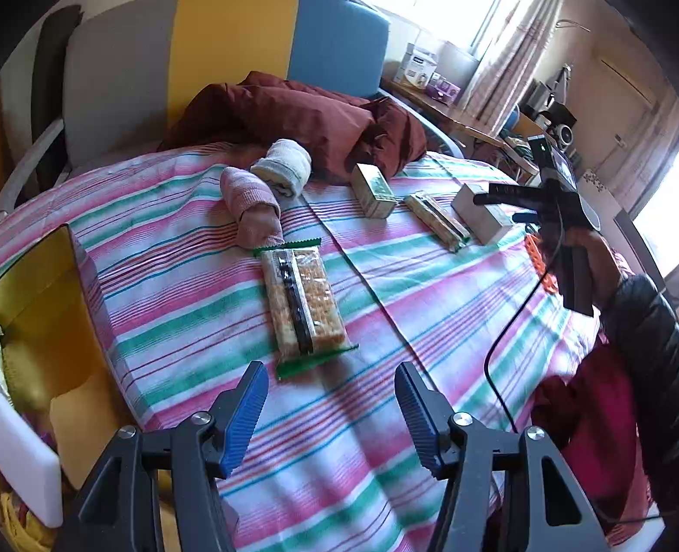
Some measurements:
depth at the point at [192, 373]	16cm.
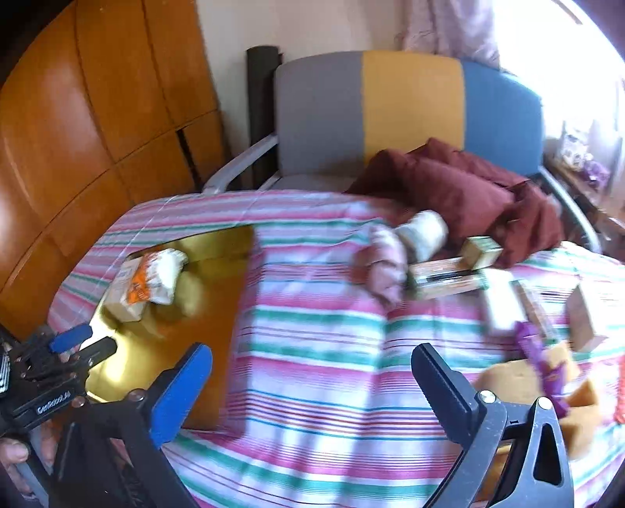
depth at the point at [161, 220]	52cm.
